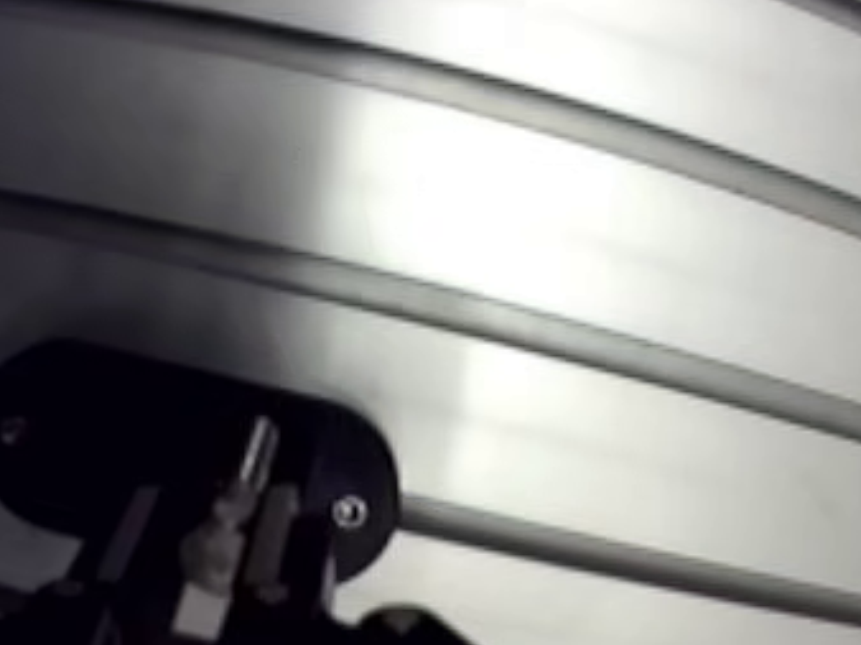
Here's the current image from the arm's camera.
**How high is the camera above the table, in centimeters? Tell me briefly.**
The camera is at 22 cm.

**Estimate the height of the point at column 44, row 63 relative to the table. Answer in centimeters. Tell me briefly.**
It's 0 cm up.

